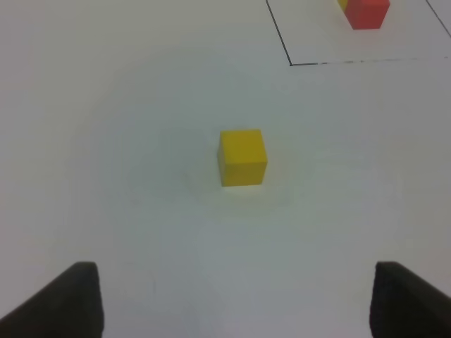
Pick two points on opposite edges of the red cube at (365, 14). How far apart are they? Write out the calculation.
Actual size ≈ 5.4 cm
Endpoints: (345, 14), (385, 14)
Size in pixels = 385 - 345 = 40 px
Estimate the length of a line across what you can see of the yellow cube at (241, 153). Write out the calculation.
Actual size ≈ 5.4 cm
Endpoints: (241, 130), (243, 185)
Size in pixels = sqrt((243 - 241)^2 + (185 - 130)^2) = 55 px
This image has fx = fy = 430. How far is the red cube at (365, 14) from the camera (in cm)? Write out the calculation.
Depth = focal length * actual size / size in pixels = 430 * 5.4 / 40 = 58.0 cm
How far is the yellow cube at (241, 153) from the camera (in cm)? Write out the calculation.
Depth = focal length * actual size / size in pixels = 430 * 5.4 / 55 = 42.2 cm
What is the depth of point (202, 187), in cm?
41.8
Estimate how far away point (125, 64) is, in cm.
51.7
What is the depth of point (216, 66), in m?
0.53
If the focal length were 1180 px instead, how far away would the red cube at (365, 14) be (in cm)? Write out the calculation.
Depth = focal length * actual size / size in pixels = 1180 * 5.4 / 40 = 159.3 cm
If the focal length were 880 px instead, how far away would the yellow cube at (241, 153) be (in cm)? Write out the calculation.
Depth = focal length * actual size / size in pixels = 880 * 5.4 / 55 = 86.4 cm
